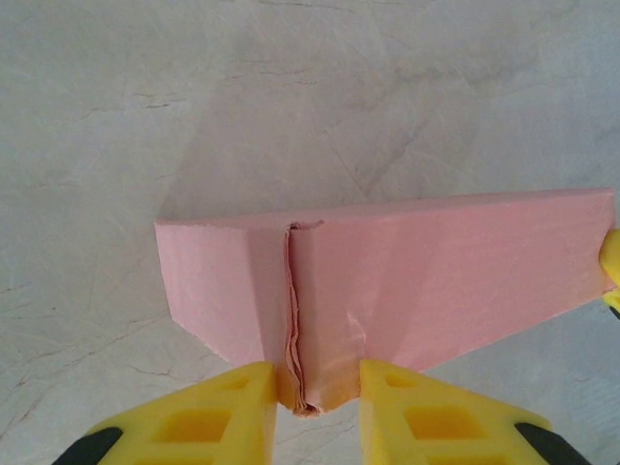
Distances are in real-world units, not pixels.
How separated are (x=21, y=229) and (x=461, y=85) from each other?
24.8cm

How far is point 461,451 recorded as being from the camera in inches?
2.28

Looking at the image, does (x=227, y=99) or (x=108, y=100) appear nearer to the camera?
(x=108, y=100)

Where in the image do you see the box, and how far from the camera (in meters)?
[423, 278], 0.103 meters

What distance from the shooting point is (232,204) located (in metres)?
0.181

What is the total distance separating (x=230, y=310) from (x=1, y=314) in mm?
89

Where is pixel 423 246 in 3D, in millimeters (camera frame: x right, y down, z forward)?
(28, 3, 102)

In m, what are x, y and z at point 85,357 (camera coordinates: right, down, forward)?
(-0.083, 0.046, 0.153)

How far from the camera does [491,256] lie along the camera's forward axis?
4.67 inches

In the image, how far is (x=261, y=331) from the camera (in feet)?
0.307

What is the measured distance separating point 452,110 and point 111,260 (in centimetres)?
21.2

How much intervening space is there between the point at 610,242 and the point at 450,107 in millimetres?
130

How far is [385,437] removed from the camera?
0.062 meters

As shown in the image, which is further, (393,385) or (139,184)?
(139,184)

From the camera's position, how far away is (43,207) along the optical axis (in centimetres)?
14.3

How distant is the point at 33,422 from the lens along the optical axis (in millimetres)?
145

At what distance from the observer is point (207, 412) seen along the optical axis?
0.232 ft

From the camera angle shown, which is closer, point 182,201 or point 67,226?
point 67,226
